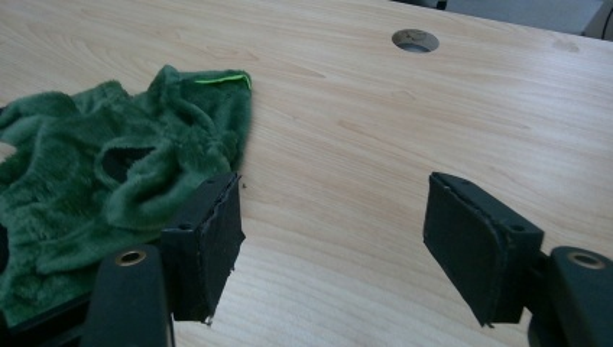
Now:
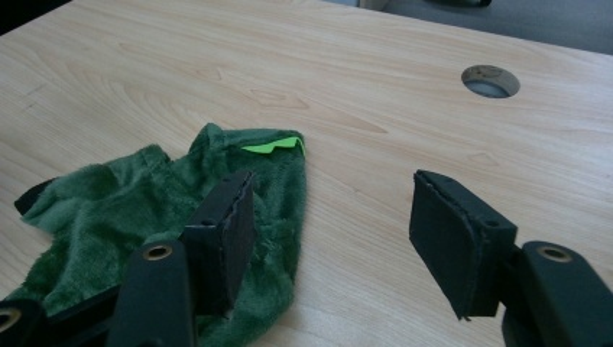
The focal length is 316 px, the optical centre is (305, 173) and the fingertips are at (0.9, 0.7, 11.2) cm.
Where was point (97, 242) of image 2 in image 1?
[59, 144]
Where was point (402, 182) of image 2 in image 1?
[335, 112]
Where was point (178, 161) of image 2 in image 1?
[137, 96]
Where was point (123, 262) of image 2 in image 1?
[84, 163]
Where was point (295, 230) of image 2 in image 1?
[239, 141]
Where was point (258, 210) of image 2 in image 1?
[207, 126]
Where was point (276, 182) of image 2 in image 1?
[224, 106]
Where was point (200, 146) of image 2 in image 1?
[157, 86]
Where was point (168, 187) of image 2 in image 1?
[127, 113]
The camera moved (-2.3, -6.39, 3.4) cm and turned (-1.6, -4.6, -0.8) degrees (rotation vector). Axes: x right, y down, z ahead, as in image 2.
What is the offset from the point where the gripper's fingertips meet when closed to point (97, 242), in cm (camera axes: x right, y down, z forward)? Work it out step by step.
In image 1: (59, 144)
Lens distortion: small
Corrected for the turn = (59, 144) rotated by (1.6, 4.6, 0.8) degrees = (97, 134)
Disparity in y = 134 − 242 = -108 px
Pixels from centre = 134 − 173 = -39 px
Depth = (focal length × move down − pixels from centre × move ahead) / disparity = (316 × (-6.39) − (-39) × 3.4) / (-108) = (-2019.24 − (-132.6)) / (-108) = -1886.64 / (-108) = 17.5 cm
Right of the camera ≈ -11.7 cm
Down from the camera ≈ 3.9 cm
Offset = (right, down, depth) − fingertips = (-11.7, 3.9, 17.5) − (0.9, 0.7, 11.2) = (-12.6, 3.2, 6.3) cm
Between the fingers? no
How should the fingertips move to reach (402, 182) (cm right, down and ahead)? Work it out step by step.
In image 1: (335, 112)
Lens distortion: small
Corrected for the turn = (335, 112) rotated by (1.6, 4.6, 0.8) degrees = (362, 103)
Disparity in y = 103 − 182 = -79 px
Pixels from centre = 103 − 173 = -70 px
Depth = (focal length × move down − pixels from centre × move ahead) / disparity = (316 × (-6.39) − (-70) × 3.4) / (-79) = (-2019.24 − (-238)) / (-79) = -1781.24 / (-79) = 22.5 cm
Right of the camera = (x − centre x) × depth / focal length = (402 − 305) × 22.5 / 316 = 6.9 cm
Down from the camera = (y − centre y) × depth / focal length = (182 − 173) × 22.5 / 316 = 0.6 cm
Offset = (right, down, depth) − fingertips = (6.9, 0.6, 22.5) − (0.9, 0.7, 11.2) = (6.0, -0.1, 11.3) cm
Between the fingers? no
